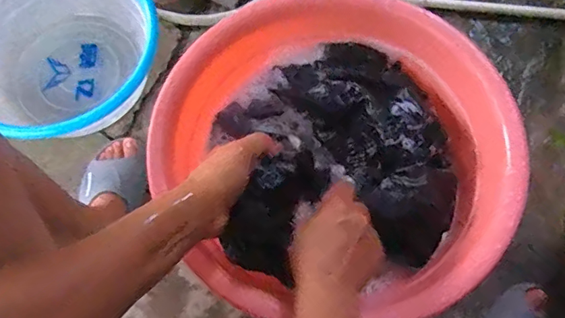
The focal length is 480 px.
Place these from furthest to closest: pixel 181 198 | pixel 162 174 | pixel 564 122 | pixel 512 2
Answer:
pixel 512 2 > pixel 564 122 > pixel 162 174 > pixel 181 198

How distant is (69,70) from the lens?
0.993 metres

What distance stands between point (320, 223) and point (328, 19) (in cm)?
32.6

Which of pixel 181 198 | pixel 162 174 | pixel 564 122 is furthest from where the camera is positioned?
pixel 564 122

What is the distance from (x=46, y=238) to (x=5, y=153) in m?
0.081

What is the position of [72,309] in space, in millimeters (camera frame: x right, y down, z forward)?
(-168, 120, 381)

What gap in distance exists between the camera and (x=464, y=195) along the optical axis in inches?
24.79

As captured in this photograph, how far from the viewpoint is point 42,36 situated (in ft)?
3.275

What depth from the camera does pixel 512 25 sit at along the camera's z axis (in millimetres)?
1028

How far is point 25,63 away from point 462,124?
0.879 metres

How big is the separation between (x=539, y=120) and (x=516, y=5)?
274 mm

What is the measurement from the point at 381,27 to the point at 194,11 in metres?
0.516

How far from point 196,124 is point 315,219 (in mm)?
246

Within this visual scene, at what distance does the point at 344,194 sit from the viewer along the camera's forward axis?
521 millimetres

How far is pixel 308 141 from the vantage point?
2.274 feet

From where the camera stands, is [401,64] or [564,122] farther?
[564,122]

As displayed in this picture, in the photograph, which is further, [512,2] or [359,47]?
[512,2]

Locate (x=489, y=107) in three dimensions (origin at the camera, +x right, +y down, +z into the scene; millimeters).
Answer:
(270, -67, 621)

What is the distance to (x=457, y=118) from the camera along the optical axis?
0.663 m

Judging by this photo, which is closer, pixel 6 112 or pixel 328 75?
pixel 328 75

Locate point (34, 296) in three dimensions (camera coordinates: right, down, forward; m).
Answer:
(-0.195, 0.109, 0.375)

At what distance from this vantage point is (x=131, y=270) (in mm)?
425

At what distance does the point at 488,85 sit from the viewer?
2.041 ft
